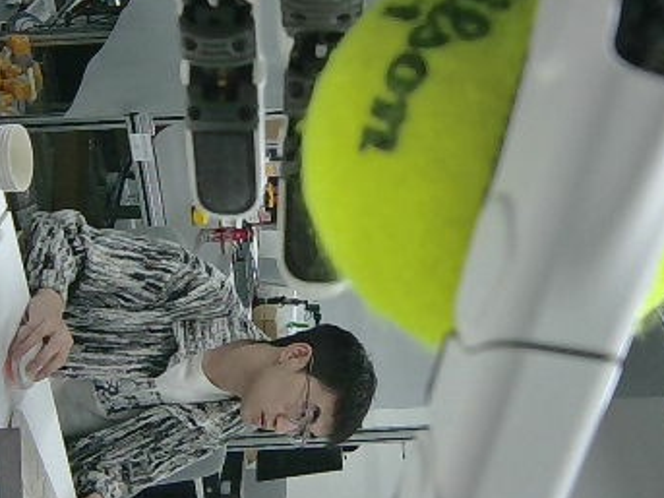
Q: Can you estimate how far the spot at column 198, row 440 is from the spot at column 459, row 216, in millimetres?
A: Around 1744 mm
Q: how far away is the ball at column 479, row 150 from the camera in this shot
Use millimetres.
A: Around 131 mm
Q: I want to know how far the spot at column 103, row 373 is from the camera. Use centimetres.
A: Around 175.7 cm
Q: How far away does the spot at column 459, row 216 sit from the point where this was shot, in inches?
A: Around 5.4 in
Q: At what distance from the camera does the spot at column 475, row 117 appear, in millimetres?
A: Around 130 mm
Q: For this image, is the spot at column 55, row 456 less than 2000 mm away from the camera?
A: Yes
